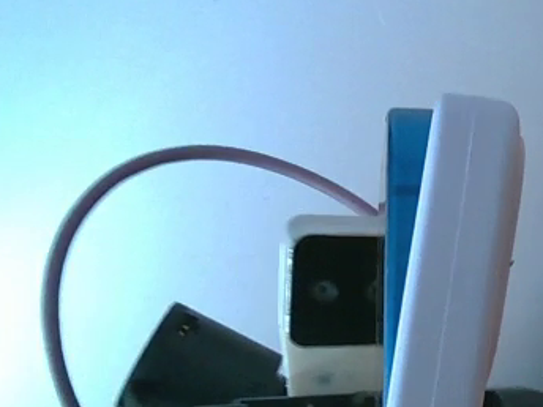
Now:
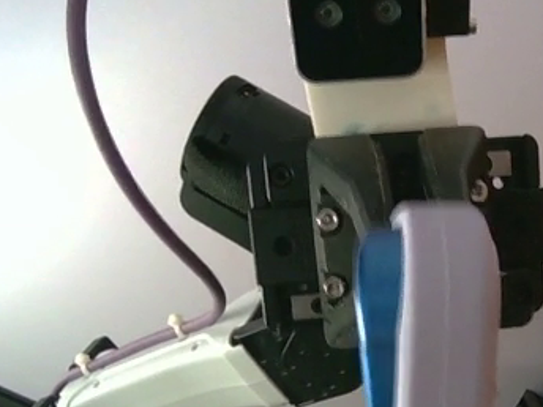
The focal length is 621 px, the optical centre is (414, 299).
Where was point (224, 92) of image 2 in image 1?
moved
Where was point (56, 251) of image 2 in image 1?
out of view
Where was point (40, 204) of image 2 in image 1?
out of view
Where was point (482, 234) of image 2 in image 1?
moved
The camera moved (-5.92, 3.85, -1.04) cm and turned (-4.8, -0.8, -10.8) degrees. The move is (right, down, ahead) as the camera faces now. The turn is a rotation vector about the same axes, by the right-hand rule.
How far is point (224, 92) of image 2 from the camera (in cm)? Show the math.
In image 1: it moved, so can't triangulate
Depth ≈ 27.7 cm
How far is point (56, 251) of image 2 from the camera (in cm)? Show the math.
In image 1: out of view, so can't triangulate
Depth ≈ 71.3 cm
